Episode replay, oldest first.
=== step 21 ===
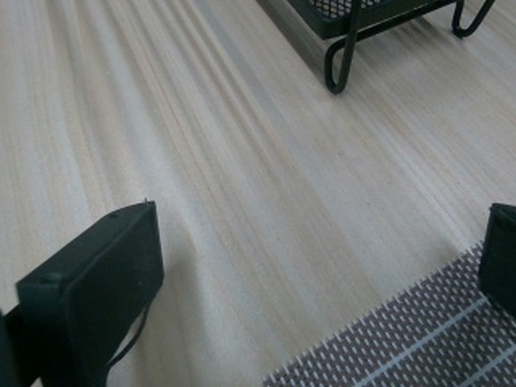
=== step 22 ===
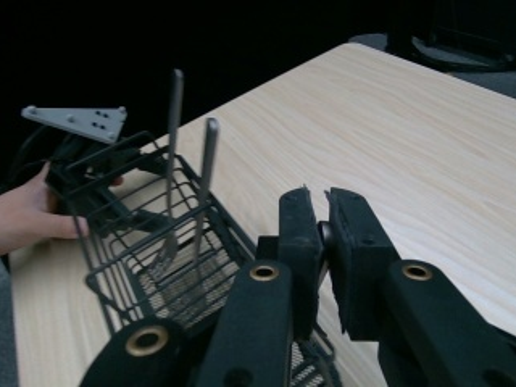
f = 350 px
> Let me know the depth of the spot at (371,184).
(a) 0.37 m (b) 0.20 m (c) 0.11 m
a
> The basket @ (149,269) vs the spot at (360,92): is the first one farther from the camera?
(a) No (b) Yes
a
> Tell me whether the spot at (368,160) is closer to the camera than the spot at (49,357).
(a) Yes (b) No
b
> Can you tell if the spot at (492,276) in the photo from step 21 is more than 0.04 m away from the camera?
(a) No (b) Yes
b
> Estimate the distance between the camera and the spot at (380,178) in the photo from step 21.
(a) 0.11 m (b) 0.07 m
a
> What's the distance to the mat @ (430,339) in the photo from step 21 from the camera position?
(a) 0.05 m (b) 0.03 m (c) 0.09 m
c
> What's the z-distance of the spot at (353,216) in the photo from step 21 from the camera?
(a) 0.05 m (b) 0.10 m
b
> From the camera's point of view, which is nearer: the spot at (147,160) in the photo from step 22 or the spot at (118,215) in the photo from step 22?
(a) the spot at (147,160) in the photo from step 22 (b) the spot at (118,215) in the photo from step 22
b
